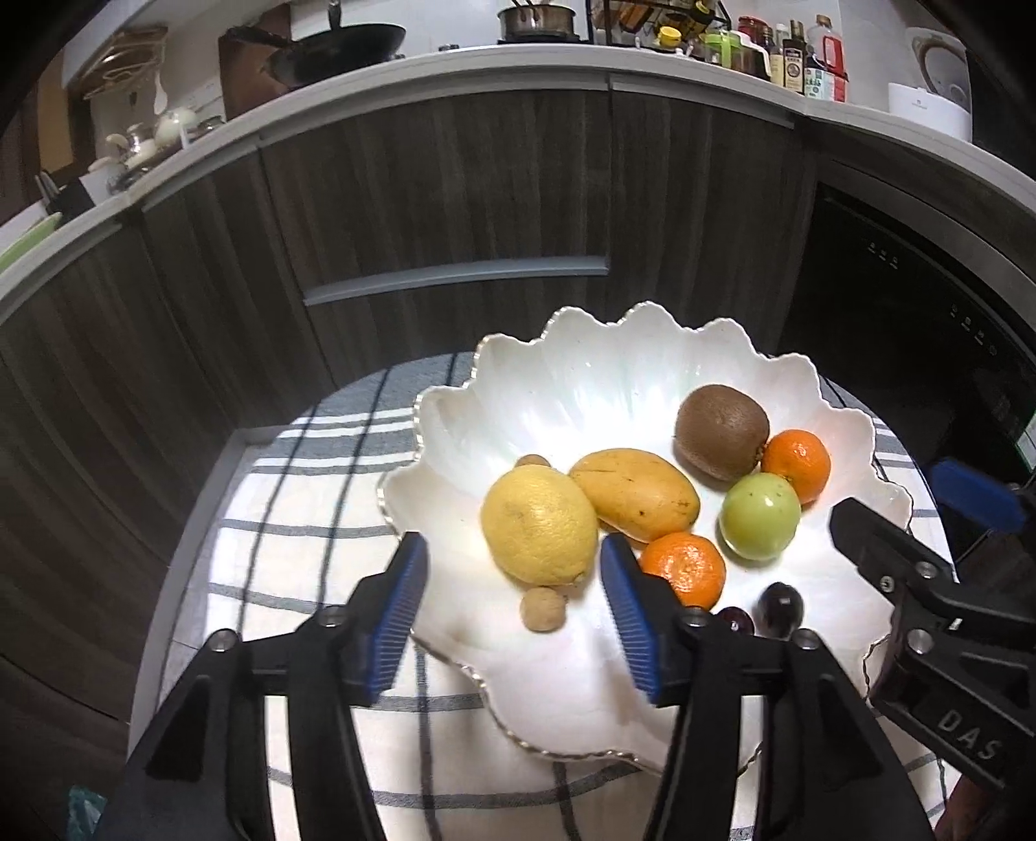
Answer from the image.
Moving the lemon only sideways to close the gap with the kiwi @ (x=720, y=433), does it go right or left? Answer: right
To check whether a tray fits between them, you run a ruler from the lemon toward the kiwi. Which way in the picture does it point, right or left? Answer: right
